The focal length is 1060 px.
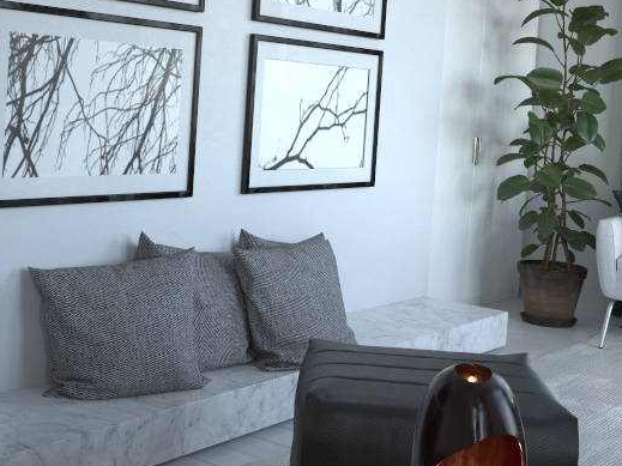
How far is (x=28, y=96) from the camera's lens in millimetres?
2691

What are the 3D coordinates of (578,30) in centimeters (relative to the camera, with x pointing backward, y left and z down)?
(-474, -120, -91)

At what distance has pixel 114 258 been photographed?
3044 mm

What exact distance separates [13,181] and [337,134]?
1456 millimetres

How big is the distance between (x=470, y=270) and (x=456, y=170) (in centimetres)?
53

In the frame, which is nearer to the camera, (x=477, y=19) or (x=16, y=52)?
(x=16, y=52)

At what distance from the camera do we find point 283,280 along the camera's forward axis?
10.6 feet

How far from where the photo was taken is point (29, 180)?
2.73 metres

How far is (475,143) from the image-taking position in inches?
196

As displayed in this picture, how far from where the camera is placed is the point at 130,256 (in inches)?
122

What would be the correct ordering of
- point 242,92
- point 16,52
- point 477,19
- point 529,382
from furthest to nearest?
point 477,19, point 242,92, point 16,52, point 529,382

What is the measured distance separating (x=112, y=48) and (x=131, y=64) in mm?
88

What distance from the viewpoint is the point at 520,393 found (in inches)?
89.9

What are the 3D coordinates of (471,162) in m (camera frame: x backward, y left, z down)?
(-5.00, -0.75, -0.33)

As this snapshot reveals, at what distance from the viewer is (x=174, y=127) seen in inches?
124

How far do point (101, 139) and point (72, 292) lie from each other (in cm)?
44

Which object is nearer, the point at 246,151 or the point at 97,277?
the point at 97,277

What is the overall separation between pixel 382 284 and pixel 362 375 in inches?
77.2

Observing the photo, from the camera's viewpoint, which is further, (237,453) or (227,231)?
(227,231)

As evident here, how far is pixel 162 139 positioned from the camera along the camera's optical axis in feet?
10.2

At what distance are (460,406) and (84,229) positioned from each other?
1.75 meters

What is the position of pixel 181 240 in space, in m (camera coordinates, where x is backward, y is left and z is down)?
(-3.26, 0.40, 0.02)

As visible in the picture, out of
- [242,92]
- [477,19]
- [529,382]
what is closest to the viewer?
[529,382]
